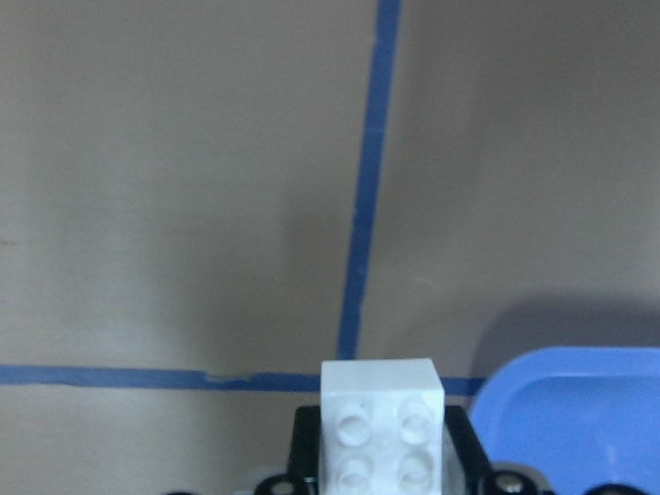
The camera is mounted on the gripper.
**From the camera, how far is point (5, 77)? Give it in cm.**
Point (5, 77) lies at roughly 22.3 cm from the camera.

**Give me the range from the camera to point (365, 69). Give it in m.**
The z-distance from the camera to point (365, 69) is 0.232 m.

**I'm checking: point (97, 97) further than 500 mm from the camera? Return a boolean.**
false

